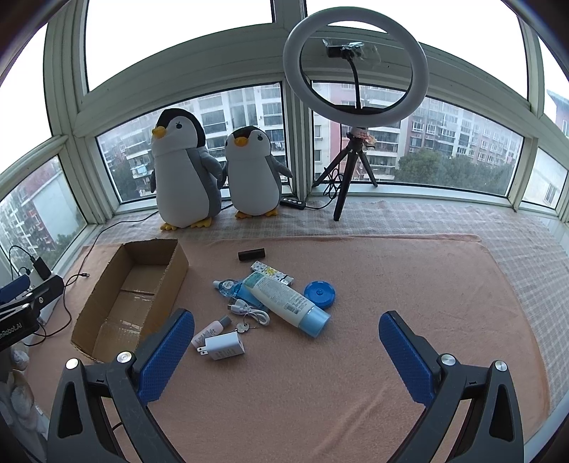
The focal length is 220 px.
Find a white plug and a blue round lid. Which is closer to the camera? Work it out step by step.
White plug: pixel (224, 347), depth ≈ 25.8 cm
Blue round lid: pixel (320, 294), depth ≈ 33.6 cm
Depths: 25.8 < 33.6
Closer to the camera: white plug
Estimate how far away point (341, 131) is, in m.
0.495
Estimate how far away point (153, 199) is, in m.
0.641
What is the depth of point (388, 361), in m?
0.252
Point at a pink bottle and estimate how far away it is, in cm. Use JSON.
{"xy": [210, 329], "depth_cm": 29.3}
